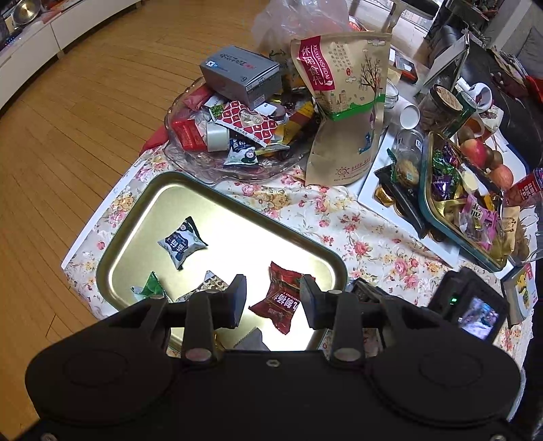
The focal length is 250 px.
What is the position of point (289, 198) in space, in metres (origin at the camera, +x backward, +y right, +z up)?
(-0.364, 0.022, 0.032)

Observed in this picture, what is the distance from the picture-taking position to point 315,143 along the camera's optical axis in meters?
0.332

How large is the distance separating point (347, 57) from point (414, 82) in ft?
1.277

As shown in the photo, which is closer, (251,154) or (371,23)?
(251,154)

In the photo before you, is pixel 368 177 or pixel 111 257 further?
pixel 368 177

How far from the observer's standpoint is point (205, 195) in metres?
0.356

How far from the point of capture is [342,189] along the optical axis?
0.388 meters

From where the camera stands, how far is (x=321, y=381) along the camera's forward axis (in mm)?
51

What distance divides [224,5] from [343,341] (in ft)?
6.152

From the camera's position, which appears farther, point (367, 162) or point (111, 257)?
point (367, 162)

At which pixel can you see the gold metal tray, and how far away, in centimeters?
(143, 221), 33.1 centimeters

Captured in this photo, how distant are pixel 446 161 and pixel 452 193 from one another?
67 mm

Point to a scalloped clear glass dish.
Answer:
(190, 159)

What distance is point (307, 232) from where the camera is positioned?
1.206ft

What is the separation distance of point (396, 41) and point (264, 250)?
1.939 metres

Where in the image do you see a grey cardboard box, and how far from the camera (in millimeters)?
[241,73], 335 millimeters

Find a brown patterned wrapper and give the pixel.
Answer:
(212,283)

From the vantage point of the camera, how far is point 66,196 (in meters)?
0.622

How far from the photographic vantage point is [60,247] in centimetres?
56.6

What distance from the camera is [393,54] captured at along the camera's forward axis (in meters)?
0.494

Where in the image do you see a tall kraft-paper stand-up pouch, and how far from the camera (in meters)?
(350, 109), 0.301 meters

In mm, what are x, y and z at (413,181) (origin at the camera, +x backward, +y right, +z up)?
(-374, 233, 66)
